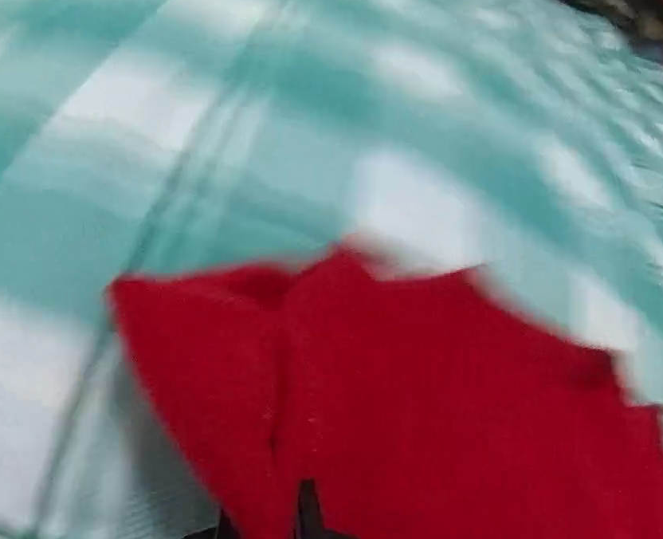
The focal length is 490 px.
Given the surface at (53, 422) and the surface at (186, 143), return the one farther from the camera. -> surface at (186, 143)
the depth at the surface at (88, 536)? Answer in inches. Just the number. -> 5.3
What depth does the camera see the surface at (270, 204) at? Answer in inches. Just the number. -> 10.2
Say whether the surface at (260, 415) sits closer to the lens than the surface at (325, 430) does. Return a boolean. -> True
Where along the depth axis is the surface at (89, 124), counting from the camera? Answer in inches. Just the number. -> 9.7
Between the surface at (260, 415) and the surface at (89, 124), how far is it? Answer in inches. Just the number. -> 8.2
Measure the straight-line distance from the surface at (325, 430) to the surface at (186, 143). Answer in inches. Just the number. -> 7.3
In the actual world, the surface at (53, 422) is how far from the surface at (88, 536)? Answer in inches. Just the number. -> 1.8
